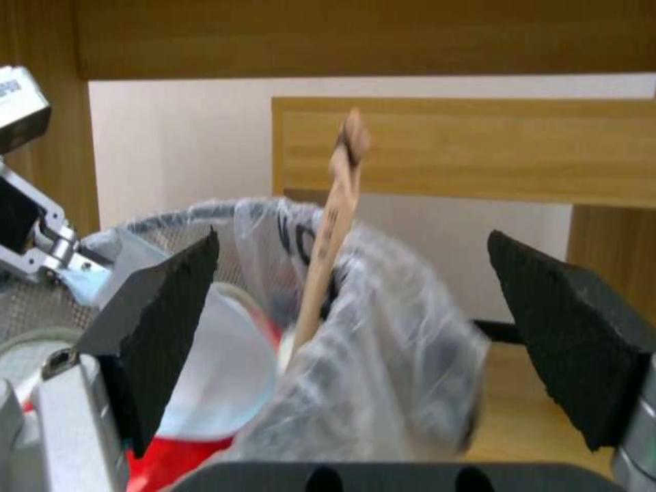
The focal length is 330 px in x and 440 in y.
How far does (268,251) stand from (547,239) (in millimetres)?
1020

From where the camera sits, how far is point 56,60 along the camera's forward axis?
809mm

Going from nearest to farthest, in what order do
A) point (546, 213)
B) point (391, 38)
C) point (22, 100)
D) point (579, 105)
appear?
point (22, 100) → point (579, 105) → point (391, 38) → point (546, 213)

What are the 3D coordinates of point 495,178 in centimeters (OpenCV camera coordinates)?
(20.6, -6.3, 41.1)

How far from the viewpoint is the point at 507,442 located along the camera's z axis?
579 mm

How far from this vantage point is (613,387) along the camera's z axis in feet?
0.248

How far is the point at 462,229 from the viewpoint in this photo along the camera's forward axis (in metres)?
1.021

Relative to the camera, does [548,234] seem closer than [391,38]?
No

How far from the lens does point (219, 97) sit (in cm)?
109.5

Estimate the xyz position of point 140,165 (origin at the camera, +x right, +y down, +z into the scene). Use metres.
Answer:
(-0.682, -0.215, 1.193)

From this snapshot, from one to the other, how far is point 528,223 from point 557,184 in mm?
663

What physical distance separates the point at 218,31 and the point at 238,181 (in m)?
0.407

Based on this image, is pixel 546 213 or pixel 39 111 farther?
pixel 546 213

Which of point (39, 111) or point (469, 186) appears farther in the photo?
point (469, 186)

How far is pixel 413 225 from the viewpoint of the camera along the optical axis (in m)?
1.048

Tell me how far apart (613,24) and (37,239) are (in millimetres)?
933

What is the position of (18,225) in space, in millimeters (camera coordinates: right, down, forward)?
(-213, -10, 225)

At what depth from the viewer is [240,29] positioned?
78.6 cm

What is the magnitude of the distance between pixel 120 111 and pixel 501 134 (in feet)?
4.091

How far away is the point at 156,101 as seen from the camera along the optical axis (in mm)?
1139

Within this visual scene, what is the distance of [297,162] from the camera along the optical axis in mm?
450

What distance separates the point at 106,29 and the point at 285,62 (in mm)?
481

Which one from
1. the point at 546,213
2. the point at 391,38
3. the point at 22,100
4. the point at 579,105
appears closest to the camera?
the point at 22,100
